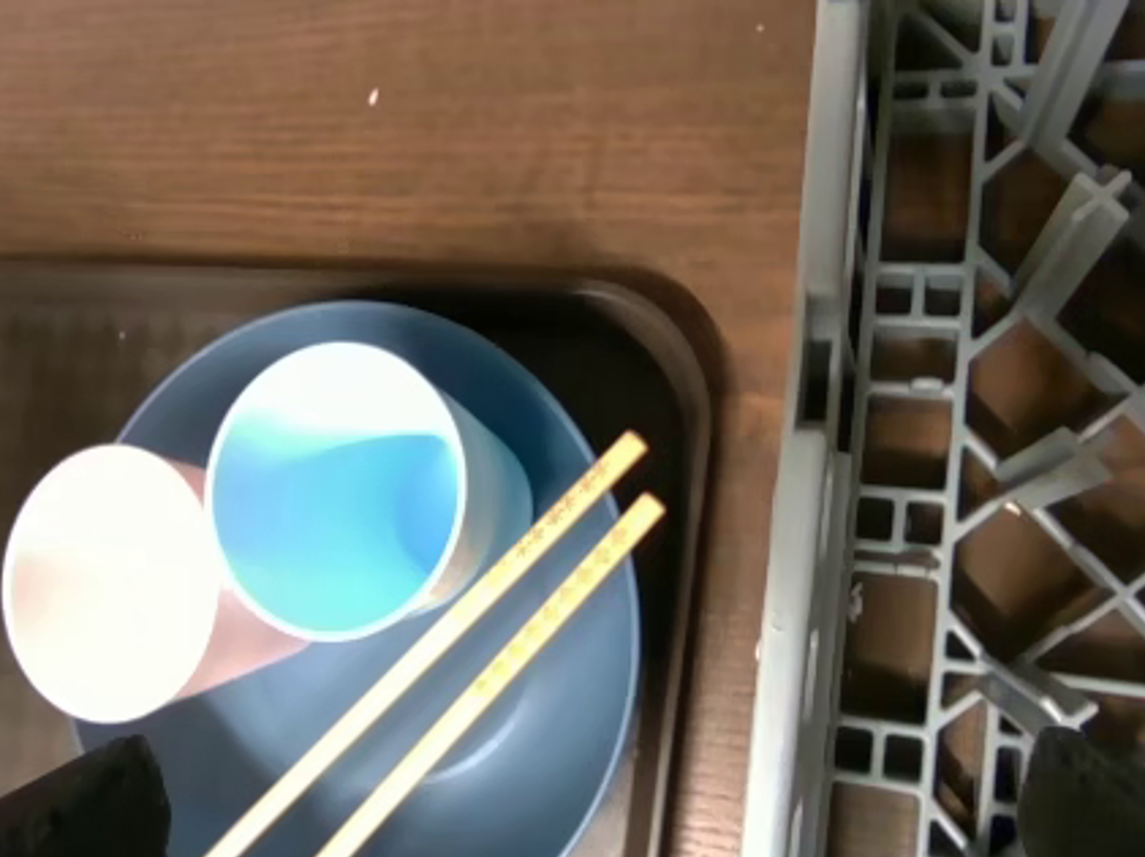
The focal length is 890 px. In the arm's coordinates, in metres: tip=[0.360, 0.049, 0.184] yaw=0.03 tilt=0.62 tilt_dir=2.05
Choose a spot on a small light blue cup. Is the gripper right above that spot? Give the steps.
Small light blue cup: at (368, 488)
Where the gripper would land: (758, 669)
Offset right in the image ≈ -0.120 m
Offset up in the image ≈ 0.057 m
Image right, in the arm's axes = (cos(yaw), sin(yaw)) = (cos(0.03), sin(0.03)) = (1.000, 0.030)
Image up, in the arm's axes = (-sin(yaw), cos(yaw)) = (-0.030, 1.000)
Move = offset right * image right + offset up * image up = -0.120 * (1.000, 0.030) + 0.057 * (-0.030, 1.000) = (-0.122, 0.053) m
New position = tip + move = (0.360, 0.049) + (-0.122, 0.053) = (0.238, 0.102) m
Distance to move = sqrt((-0.122)^2 + 0.053^2) = 0.133 m
Lined up (within 0.02 m)? 0.133 >= 0.02, so no
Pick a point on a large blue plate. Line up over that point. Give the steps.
Large blue plate: at (477, 842)
Where the gripper would land: (758, 669)
Offset right in the image ≈ -0.088 m
Offset up in the image ≈ -0.056 m
Image right, in the arm's axes = (cos(yaw), sin(yaw)) = (cos(0.03), sin(0.03)) = (1.000, 0.030)
Image up, in the arm's axes = (-sin(yaw), cos(yaw)) = (-0.030, 1.000)
Move = offset right * image right + offset up * image up = -0.088 * (1.000, 0.030) + (-0.056) * (-0.030, 1.000) = (-0.086, -0.059) m
New position = tip + move = (0.360, 0.049) + (-0.086, -0.059) = (0.274, -0.010) m
Distance to move = sqrt((-0.086)^2 + (-0.059)^2) = 0.104 m
Already lined up (within 0.02 m)? 0.104 >= 0.02, so no
